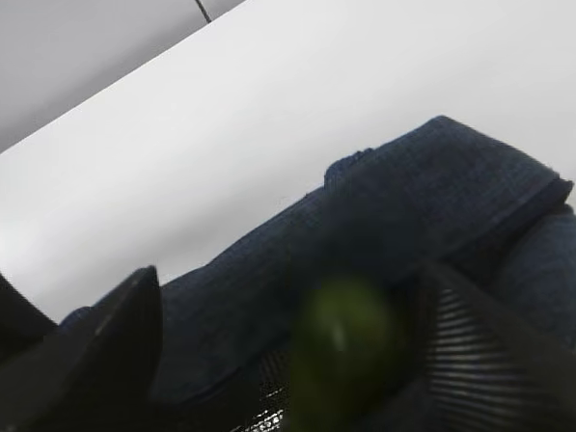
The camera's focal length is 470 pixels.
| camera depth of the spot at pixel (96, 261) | 452 mm |
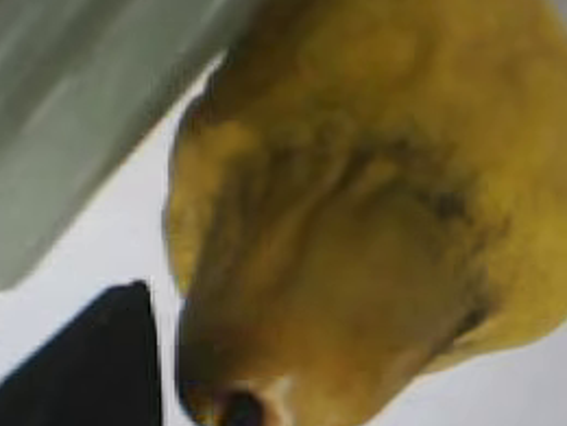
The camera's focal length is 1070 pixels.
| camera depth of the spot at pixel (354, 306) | 126 mm |
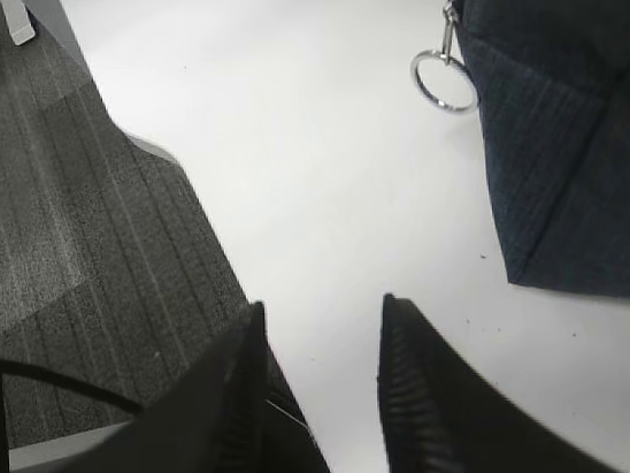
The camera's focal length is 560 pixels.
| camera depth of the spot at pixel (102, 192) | 1459 mm |
